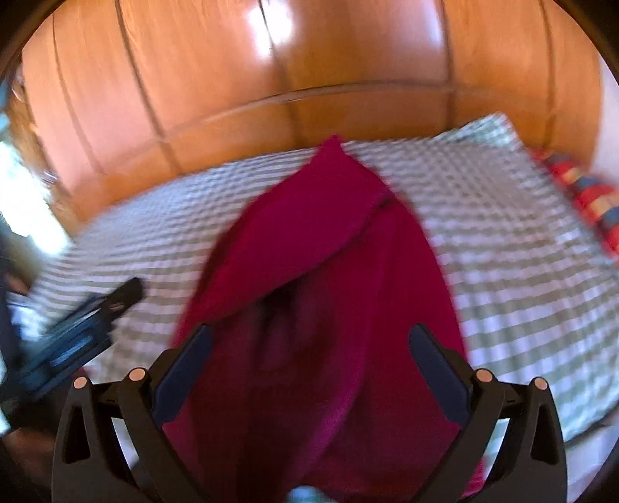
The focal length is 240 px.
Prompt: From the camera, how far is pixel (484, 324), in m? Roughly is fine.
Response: about 0.19 m

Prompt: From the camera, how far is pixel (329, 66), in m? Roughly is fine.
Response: about 0.41 m

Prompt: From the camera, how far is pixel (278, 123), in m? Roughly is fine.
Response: about 0.52 m

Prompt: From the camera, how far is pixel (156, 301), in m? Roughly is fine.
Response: about 0.31 m

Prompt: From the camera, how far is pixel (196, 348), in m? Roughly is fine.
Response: about 0.09 m

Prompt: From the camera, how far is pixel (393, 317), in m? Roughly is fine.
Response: about 0.20 m

